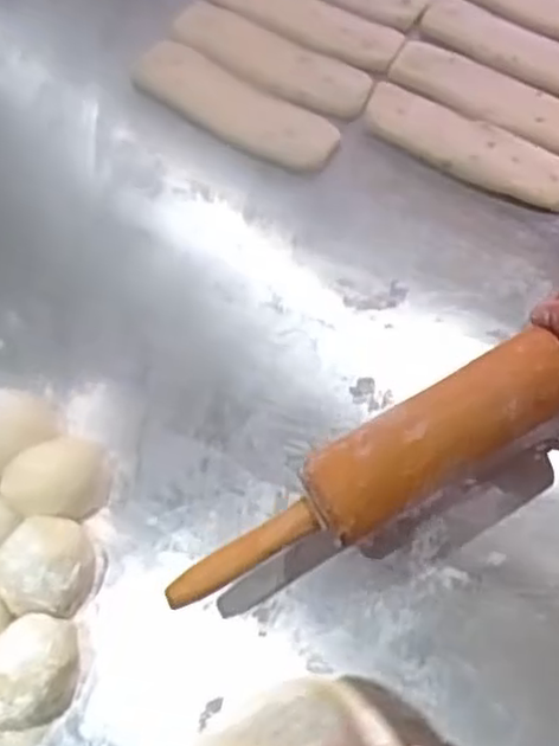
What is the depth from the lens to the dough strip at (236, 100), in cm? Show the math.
Edge pixels: (139, 58), (330, 158)
Real size across the view ~ 17.8 cm
Apparent size = sqrt((330 - 139)**2 + (158 - 58)**2) = 216 px
Focal length ~ 810 px
Depth = focal length * real size / apparent size = 810 * 17.8 / 216 = 66.8 cm
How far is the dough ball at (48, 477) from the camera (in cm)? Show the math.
Edge pixels: (0, 482), (110, 482)
Real size across the view ~ 7.0 cm
Apparent size = 110 - 0 = 110 px
Depth = focal length * real size / apparent size = 810 * 7.0 / 110 = 51.5 cm
